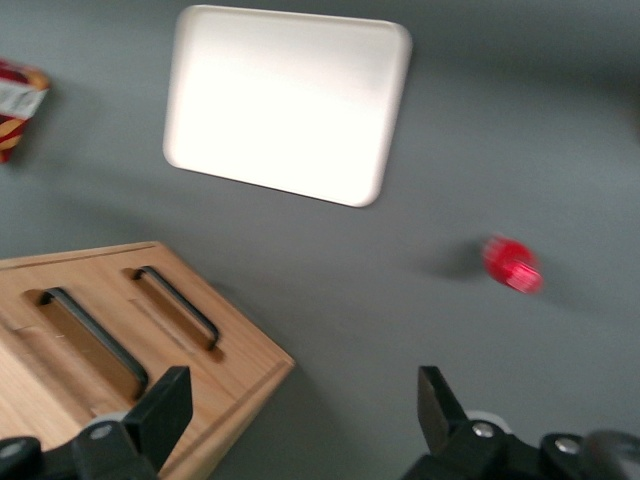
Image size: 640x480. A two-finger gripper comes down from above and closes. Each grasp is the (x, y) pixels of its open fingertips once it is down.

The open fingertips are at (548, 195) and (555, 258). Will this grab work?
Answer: No

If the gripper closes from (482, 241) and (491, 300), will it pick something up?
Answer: No

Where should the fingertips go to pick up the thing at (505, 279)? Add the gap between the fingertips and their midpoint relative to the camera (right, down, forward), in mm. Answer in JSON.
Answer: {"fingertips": [[489, 284], [536, 251]], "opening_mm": 58, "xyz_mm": [200, 29, 407]}

